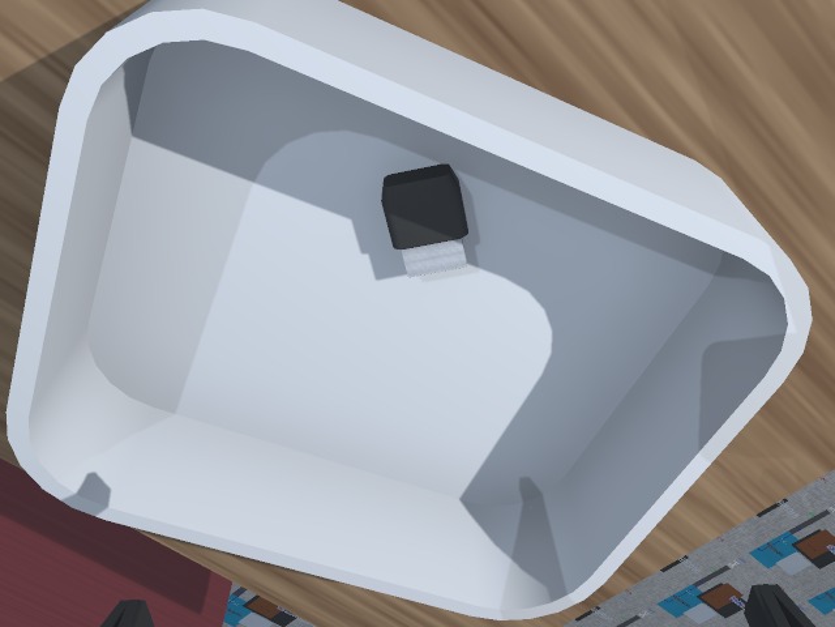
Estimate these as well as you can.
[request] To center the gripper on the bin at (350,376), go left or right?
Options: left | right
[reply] left
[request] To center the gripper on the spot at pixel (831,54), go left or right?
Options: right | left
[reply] right
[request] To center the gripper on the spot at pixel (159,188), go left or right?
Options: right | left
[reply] left
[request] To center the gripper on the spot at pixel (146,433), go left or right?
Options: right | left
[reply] left
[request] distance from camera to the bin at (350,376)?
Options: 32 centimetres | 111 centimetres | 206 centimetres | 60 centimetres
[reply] 32 centimetres
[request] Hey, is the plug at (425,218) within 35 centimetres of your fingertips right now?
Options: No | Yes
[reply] Yes
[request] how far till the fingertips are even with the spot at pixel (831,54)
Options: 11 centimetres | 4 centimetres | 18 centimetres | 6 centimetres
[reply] 18 centimetres
